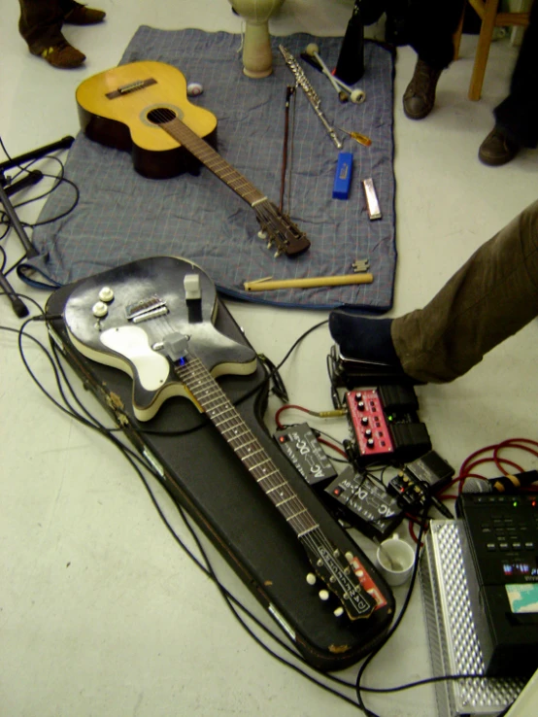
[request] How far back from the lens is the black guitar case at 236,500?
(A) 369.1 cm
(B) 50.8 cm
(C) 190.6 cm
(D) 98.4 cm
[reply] C
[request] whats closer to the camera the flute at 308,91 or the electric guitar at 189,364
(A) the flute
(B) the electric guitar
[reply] B
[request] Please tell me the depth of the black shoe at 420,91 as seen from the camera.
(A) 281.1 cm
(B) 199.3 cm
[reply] A
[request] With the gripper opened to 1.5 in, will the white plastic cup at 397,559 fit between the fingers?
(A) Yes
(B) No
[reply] B
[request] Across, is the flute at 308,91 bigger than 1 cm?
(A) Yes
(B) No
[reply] A
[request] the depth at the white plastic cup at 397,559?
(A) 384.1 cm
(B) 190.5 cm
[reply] B
